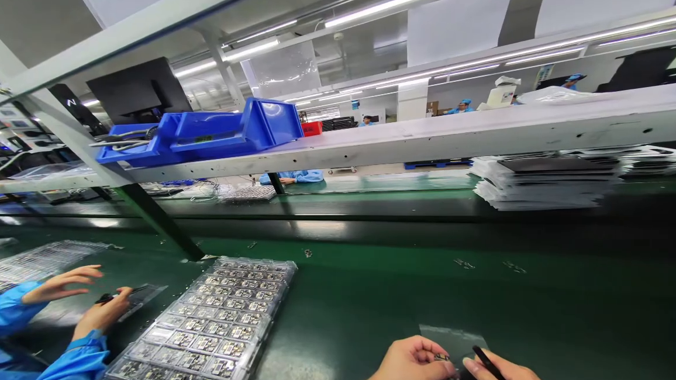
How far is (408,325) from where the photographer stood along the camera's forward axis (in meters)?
0.641

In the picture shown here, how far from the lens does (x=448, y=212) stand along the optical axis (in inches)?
35.25

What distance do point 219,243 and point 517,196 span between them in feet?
3.960

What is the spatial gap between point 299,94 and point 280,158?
74.4cm

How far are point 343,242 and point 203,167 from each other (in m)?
0.536

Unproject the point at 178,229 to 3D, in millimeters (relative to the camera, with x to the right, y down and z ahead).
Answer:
(-533, 176, 582)

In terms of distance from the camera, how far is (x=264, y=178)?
1543 mm

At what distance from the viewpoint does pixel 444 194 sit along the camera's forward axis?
1.022 meters

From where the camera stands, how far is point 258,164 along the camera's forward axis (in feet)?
1.275

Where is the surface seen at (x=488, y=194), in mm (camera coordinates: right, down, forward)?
(635, 29, 826)

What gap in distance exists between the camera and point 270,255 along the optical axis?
2.128ft

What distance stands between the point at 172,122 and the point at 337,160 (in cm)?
41.3

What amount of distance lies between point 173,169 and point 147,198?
207 mm

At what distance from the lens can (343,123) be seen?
3080 millimetres

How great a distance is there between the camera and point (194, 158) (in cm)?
48.3

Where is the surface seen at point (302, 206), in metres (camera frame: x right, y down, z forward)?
(-0.215, 0.129, 1.102)

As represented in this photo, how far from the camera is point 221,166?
0.412 meters

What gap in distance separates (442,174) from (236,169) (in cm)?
139.3
